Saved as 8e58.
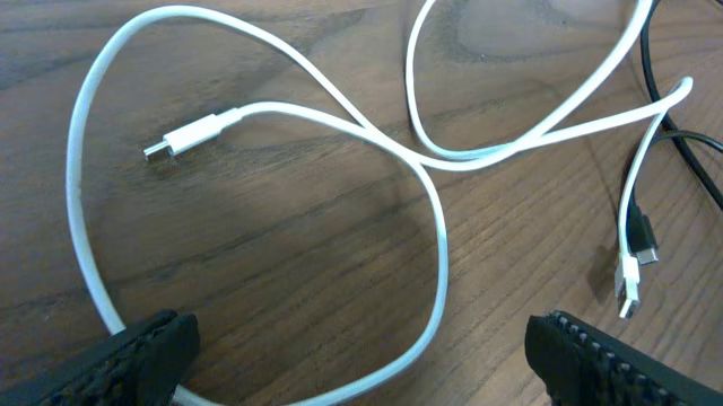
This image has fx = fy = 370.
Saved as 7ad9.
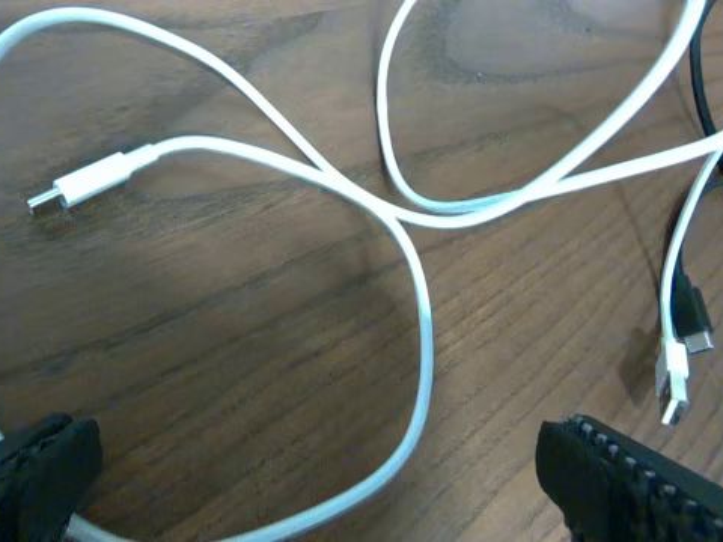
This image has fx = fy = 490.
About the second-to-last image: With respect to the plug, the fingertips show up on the left side of the frame.
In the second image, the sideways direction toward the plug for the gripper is right.
